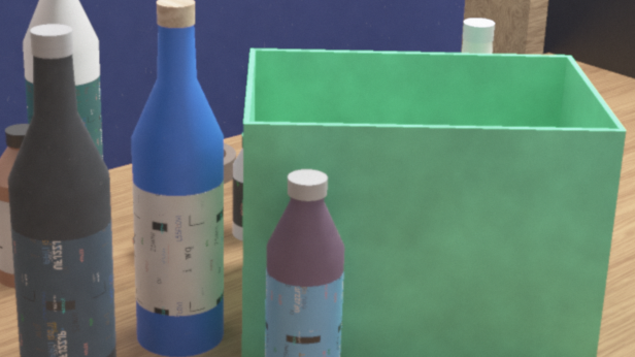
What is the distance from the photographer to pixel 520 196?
3.189 ft

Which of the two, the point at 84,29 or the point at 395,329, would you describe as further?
the point at 84,29

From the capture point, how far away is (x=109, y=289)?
949mm

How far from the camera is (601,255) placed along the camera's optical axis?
994 millimetres

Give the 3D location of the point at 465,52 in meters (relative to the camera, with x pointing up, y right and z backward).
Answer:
(0.125, 0.146, -1.196)

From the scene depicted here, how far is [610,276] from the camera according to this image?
1.205 meters

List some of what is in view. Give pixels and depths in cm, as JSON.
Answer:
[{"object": "bottle", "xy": [304, 300], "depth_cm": 92.7}]

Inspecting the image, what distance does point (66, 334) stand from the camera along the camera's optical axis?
93.2 cm

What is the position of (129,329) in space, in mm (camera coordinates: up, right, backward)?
(-134, -167, -1082)

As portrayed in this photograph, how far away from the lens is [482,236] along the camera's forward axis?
985mm

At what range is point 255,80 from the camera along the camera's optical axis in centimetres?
113.4

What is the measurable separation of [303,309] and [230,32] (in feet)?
2.841

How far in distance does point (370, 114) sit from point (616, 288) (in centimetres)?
29.5

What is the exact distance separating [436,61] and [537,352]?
0.285m

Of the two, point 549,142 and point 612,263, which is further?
point 612,263

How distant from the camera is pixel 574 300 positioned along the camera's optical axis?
1010mm

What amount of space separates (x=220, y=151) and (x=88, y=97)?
0.300m
